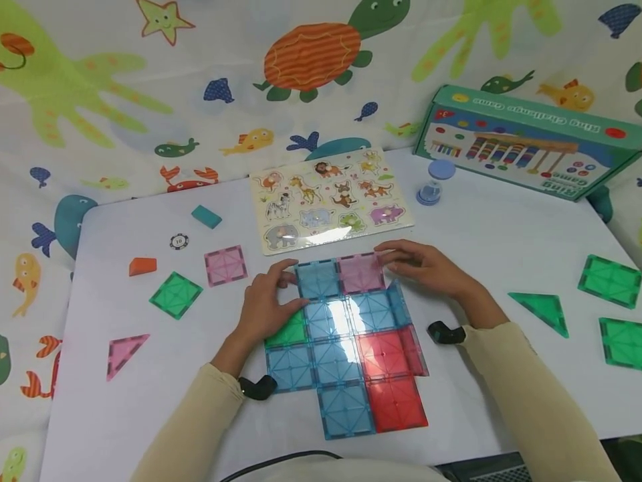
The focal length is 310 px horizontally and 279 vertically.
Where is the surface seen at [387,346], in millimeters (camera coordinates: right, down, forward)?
(107, 190, 517)

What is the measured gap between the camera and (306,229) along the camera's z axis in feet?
2.01

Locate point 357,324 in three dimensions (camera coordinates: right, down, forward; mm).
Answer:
(59, 155, 530)

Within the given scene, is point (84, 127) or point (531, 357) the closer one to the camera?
point (531, 357)

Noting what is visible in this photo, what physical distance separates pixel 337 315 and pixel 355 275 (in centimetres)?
8.4

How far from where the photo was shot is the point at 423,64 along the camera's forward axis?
1.674 ft

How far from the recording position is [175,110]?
1.582 feet

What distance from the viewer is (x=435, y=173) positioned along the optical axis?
0.55 m

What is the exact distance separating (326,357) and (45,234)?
1.938 feet

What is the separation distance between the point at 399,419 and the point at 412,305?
19.3 centimetres

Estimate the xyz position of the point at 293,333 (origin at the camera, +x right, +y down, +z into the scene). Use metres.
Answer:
(-0.047, 0.175, 0.530)

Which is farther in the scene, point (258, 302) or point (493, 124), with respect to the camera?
point (493, 124)

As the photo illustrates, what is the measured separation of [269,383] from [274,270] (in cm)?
19.1

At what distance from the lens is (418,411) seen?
1.540ft

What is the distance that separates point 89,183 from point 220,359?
48.7 centimetres

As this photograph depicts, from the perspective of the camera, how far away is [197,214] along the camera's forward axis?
63.8cm

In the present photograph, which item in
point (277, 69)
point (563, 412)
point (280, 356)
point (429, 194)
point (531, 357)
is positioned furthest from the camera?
point (429, 194)

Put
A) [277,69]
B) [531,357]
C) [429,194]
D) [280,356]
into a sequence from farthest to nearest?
1. [429,194]
2. [280,356]
3. [277,69]
4. [531,357]

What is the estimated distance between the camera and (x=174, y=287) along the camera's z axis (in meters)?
0.57

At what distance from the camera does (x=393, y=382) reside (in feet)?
1.61

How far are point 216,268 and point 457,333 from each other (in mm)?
428

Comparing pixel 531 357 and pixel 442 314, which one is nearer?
pixel 531 357

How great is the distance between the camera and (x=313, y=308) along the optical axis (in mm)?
547
